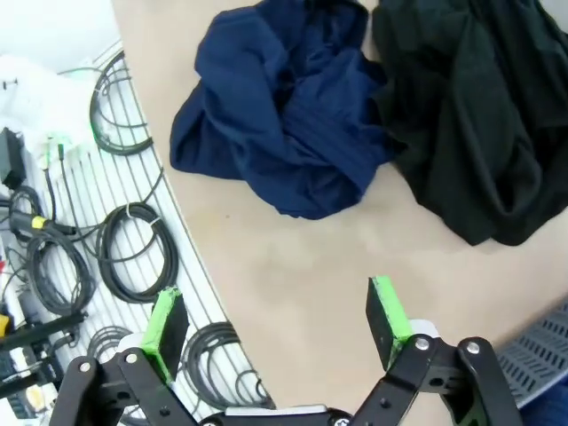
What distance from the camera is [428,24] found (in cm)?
21.0

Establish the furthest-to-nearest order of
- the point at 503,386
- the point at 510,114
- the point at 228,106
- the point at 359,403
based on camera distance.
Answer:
the point at 359,403, the point at 228,106, the point at 510,114, the point at 503,386

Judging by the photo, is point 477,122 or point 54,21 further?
point 54,21

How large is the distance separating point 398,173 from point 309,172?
10.8cm

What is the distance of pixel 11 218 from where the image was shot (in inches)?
23.51

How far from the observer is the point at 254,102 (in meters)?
0.272

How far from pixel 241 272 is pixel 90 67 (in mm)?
605

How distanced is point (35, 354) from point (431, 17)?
90.4 centimetres

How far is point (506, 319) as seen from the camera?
296 millimetres

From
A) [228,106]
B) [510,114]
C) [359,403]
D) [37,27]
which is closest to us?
[510,114]

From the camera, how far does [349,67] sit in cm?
27.5

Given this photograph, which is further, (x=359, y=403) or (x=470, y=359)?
(x=359, y=403)

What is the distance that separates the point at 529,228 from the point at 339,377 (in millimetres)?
259

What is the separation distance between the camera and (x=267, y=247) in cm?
35.5

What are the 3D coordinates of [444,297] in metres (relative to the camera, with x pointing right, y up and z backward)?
(0.171, -0.082, -0.313)

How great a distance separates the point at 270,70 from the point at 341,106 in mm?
76

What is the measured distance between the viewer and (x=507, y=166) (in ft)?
0.733

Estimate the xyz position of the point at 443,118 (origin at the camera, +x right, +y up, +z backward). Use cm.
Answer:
(12.9, 8.4, -23.4)

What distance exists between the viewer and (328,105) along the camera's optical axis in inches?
10.69

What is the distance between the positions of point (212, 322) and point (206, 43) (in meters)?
0.420

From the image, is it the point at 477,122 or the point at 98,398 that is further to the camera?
the point at 477,122

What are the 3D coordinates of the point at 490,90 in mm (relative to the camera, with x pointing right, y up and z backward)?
(155, 99, -197)

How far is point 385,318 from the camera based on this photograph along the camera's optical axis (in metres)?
0.119
